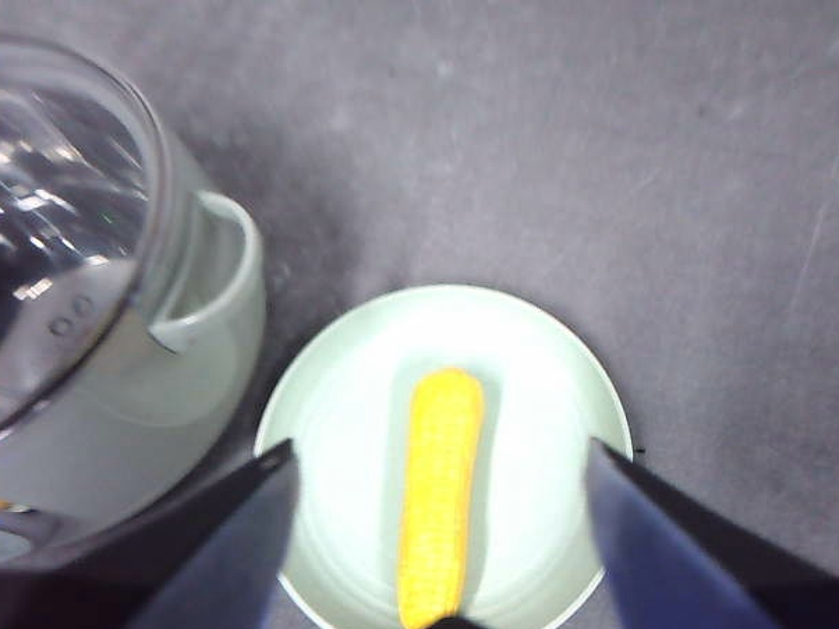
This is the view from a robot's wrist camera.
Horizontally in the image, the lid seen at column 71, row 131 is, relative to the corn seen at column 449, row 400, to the left.
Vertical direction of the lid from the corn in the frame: up
